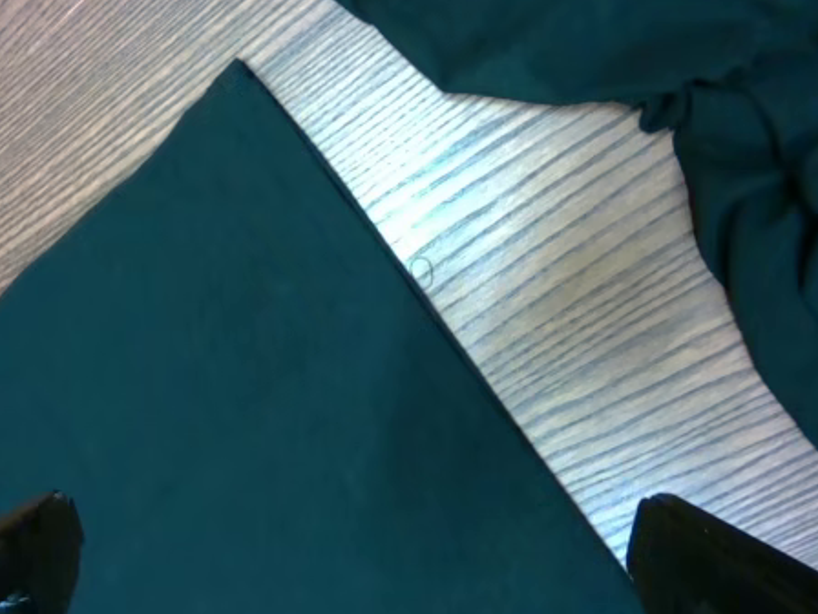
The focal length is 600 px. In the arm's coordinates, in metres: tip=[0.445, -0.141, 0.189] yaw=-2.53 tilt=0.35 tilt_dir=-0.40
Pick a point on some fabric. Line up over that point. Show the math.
Fabric: at (784, 68)
Spot straight below the gripper: (433, 328)
Offset right in the image ≈ 0.129 m
Offset up in the image ≈ 0.107 m
Image right, in the arm's axes = (cos(yaw), sin(yaw)) = (cos(-2.53), sin(-2.53)) = (-0.819, -0.574)
Image up, in the arm's axes = (-sin(yaw), cos(yaw)) = (0.574, -0.819)
Move = offset right * image right + offset up * image up = 0.129 * (-0.819, -0.574) + 0.107 * (0.574, -0.819) = (-0.044, -0.162) m
Target = tip + move = (0.445, -0.141) + (-0.044, -0.162) = (0.401, -0.303) m
Distance to move = sqrt((-0.044)^2 + (-0.162)^2) = 0.168 m
Lined up already (within 0.02 m)? 0.168 >= 0.02, so no
